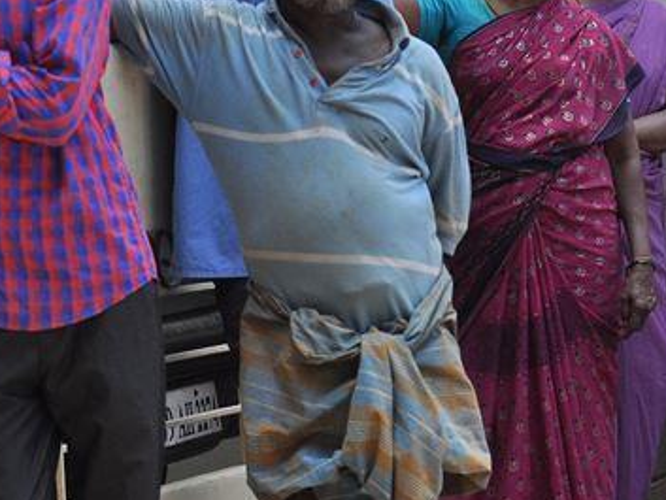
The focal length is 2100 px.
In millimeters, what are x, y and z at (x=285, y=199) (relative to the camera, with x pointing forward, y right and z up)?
(3968, -88, 96)

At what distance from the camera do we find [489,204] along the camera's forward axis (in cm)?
525

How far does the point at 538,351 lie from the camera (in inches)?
209

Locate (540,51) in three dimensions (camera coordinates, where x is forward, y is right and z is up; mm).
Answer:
(5213, 517, 494)

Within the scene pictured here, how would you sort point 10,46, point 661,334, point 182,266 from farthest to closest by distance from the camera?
1. point 661,334
2. point 182,266
3. point 10,46

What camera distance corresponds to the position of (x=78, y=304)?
390 centimetres

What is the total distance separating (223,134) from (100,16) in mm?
320

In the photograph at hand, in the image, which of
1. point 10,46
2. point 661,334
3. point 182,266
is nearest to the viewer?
point 10,46

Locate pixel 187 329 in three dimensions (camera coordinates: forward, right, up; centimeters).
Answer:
(552, -37, -20)

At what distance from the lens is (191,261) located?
4.62 meters

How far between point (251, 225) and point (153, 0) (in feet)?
1.62

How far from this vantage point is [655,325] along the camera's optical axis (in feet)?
18.8

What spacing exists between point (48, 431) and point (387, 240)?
74cm

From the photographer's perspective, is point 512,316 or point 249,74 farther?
point 512,316

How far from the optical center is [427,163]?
4.19 m

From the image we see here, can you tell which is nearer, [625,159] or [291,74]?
[291,74]

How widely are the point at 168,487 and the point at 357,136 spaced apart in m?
1.39

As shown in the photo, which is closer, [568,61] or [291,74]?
[291,74]

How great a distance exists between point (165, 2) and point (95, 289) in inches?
23.5

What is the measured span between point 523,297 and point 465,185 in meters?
1.07

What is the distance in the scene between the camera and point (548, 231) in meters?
5.27

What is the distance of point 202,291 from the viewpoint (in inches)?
226

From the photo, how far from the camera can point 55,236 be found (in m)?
3.90
